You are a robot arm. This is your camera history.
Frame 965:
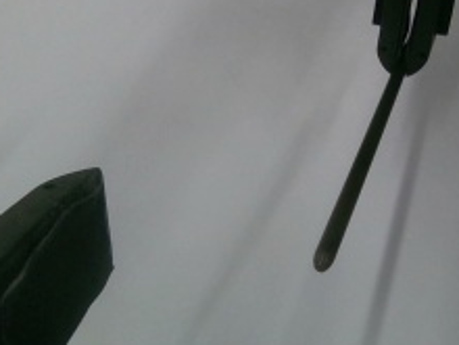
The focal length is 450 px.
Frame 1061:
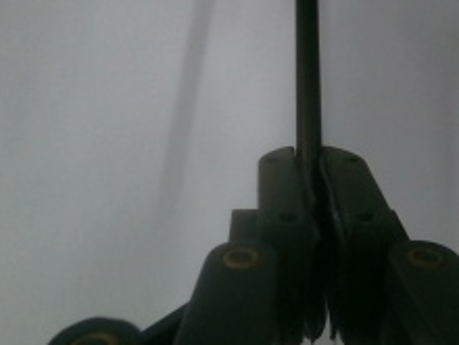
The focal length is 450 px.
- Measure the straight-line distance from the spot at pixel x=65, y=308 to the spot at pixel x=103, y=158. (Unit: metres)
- The spot at pixel x=65, y=308 and the spot at pixel x=103, y=158 are 0.049 m apart.
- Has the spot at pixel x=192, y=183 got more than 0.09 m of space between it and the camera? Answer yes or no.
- yes
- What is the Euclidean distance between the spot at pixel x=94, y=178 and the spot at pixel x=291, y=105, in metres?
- The distance separating the spot at pixel x=94, y=178 and the spot at pixel x=291, y=105 is roughly 0.072 m.
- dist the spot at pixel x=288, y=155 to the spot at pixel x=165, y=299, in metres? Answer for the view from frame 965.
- From the spot at pixel x=288, y=155 to the spot at pixel x=165, y=299 it is 0.099 m.
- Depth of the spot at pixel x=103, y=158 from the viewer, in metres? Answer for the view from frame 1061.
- Along the camera's viewing axis, the spot at pixel x=103, y=158 is 0.155 m out.
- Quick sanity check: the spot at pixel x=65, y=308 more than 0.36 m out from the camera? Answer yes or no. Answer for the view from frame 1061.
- no
